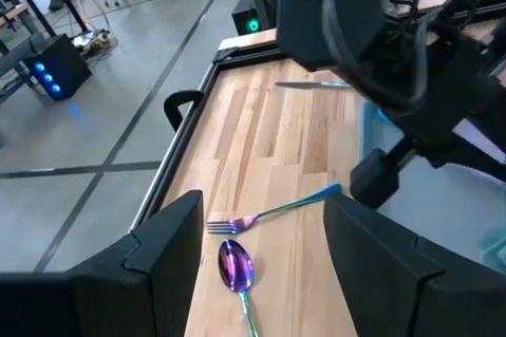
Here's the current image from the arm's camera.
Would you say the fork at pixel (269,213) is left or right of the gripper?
right
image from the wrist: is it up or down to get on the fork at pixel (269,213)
down
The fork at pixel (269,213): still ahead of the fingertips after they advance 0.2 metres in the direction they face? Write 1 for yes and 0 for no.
1
